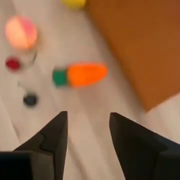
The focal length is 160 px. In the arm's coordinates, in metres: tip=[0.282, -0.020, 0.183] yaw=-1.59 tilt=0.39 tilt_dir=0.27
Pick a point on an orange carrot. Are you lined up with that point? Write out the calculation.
Orange carrot: pixel (82, 75)
Spot straight below the gripper: (89, 102)
Error right in the picture: about -0.012 m
Error up in the picture: about 0.048 m
Picture right, in the arm's axes = (cos(yaw), sin(yaw)) = (cos(-1.59), sin(-1.59)) = (-0.019, -1.000)
Picture up, in the arm's axes = (-sin(yaw), cos(yaw)) = (1.000, -0.019)
Move = error right * picture right + error up * picture up = -0.012 * (-0.019, -1.000) + 0.048 * (1.000, -0.019) = (0.048, 0.011) m
Goal = tip + move = (0.282, -0.020) + (0.048, 0.011) = (0.330, -0.009) m
Length of the move = sqrt(0.048^2 + 0.011^2) = 0.049 m
Lined up (within 0.02 m)? 0.049 >= 0.02, so no
